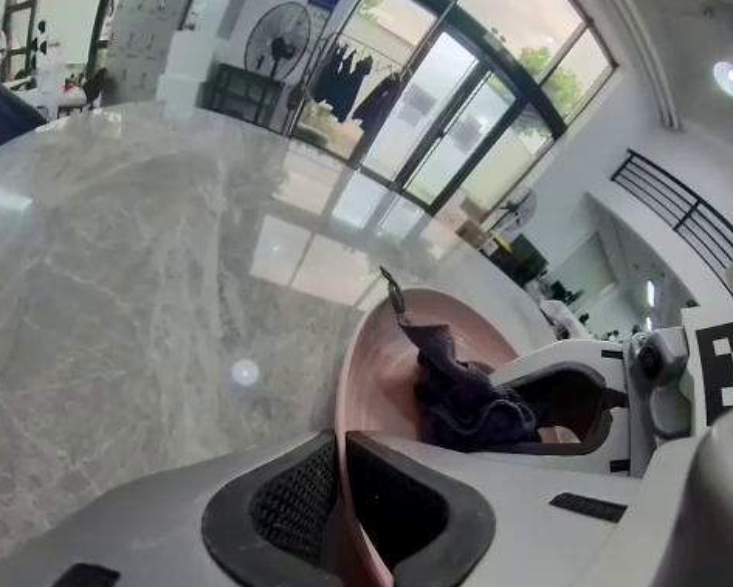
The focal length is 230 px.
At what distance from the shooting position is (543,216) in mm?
3901

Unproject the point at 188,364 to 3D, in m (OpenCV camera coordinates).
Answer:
(-0.084, 0.033, 0.090)

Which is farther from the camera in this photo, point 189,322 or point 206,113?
point 206,113

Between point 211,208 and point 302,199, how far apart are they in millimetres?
117

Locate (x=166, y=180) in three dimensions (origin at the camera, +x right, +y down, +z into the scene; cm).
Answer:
(-17.4, -10.7, 15.9)

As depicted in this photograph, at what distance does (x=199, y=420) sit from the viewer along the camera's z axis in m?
0.077

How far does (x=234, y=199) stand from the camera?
194mm

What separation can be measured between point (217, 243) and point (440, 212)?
13.553 feet

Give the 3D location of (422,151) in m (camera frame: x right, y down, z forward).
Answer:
(0.856, -2.121, 3.277)

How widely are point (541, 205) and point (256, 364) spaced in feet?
16.828

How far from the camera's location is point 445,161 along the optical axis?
342.5 centimetres

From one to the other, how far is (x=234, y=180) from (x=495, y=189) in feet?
15.178

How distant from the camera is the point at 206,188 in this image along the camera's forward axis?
0.598ft

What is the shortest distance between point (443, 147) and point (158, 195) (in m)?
3.997

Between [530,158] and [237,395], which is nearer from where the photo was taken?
[237,395]

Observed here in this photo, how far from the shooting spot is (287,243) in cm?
19.4

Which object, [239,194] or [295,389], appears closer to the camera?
[295,389]

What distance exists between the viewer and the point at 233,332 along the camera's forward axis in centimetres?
11.5

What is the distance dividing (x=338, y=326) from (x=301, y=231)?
107mm

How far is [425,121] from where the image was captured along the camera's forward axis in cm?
297.4

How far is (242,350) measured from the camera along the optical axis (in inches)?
4.38

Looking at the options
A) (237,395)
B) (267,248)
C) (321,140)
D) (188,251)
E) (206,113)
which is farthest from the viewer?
(321,140)

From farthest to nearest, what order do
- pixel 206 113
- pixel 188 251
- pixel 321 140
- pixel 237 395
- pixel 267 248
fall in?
pixel 321 140, pixel 206 113, pixel 267 248, pixel 188 251, pixel 237 395
